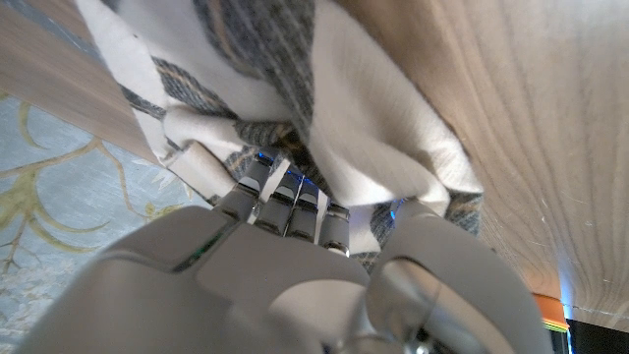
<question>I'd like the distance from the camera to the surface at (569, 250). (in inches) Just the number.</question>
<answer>8.3</answer>
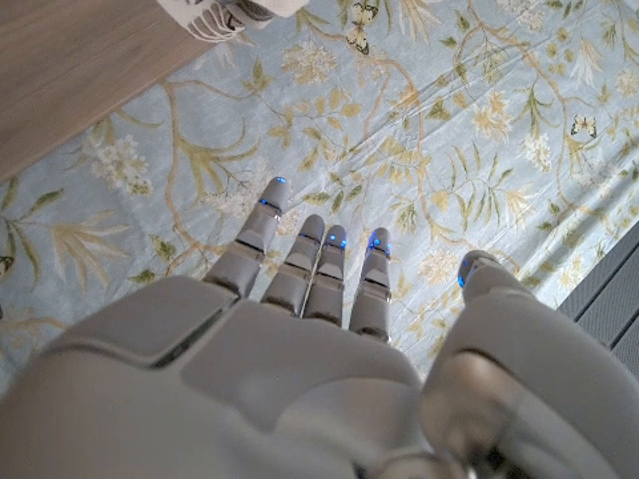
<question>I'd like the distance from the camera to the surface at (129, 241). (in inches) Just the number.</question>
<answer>19.2</answer>
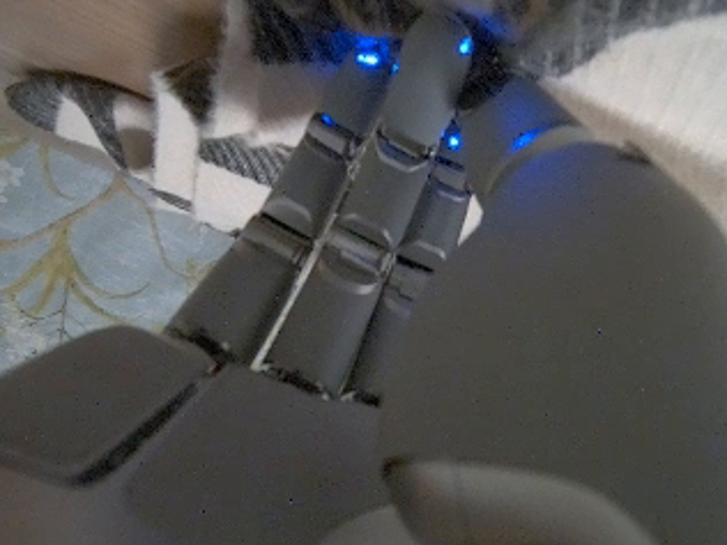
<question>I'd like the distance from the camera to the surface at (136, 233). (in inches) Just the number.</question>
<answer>25.2</answer>
